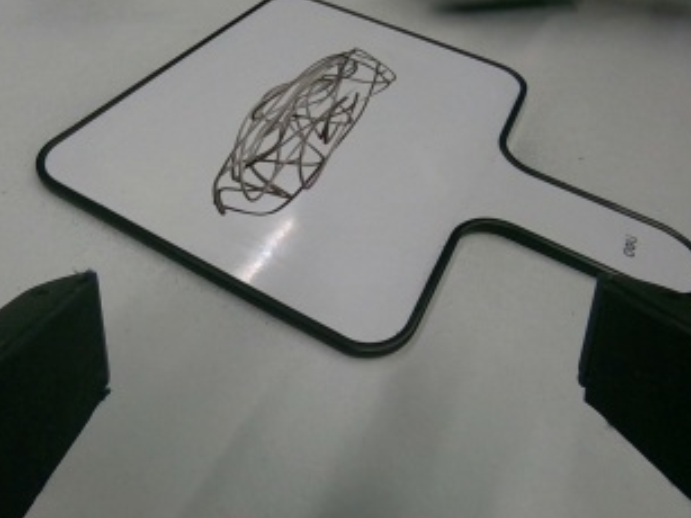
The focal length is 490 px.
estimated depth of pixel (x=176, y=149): 20.0 centimeters
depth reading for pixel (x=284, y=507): 12.8 centimeters
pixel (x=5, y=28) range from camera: 24.2 centimeters
